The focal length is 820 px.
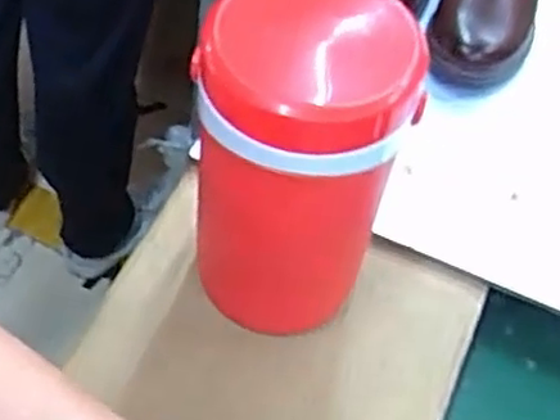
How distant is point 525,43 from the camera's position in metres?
0.74

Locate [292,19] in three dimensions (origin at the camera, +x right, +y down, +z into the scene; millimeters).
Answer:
(6, -101, 434)

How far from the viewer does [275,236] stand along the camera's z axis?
20.35 inches

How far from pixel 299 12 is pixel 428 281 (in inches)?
10.35

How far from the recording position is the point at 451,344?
594 mm

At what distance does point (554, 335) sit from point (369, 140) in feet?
1.00

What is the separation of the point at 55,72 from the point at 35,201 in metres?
0.39

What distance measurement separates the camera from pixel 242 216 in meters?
0.52

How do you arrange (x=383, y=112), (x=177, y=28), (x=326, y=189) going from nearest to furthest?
(x=383, y=112), (x=326, y=189), (x=177, y=28)

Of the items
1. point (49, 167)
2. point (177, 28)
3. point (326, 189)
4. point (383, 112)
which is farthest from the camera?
point (177, 28)

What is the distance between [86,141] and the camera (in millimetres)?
1253

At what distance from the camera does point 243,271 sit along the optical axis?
55.0 cm

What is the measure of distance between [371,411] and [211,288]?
0.453 ft

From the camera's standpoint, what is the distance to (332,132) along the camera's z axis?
0.41 metres

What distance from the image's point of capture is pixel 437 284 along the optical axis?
623mm

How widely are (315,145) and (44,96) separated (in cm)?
86.1

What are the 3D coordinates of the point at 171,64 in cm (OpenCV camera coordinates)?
(-22.2, -29.8, 165.2)

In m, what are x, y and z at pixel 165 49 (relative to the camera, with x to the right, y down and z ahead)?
(-0.232, -0.325, 1.626)

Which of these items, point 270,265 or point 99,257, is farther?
point 99,257

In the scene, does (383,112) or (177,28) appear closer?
(383,112)

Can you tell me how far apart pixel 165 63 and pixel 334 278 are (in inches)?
47.48

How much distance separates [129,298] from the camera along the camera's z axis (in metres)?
0.62

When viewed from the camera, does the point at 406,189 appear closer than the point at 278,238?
No
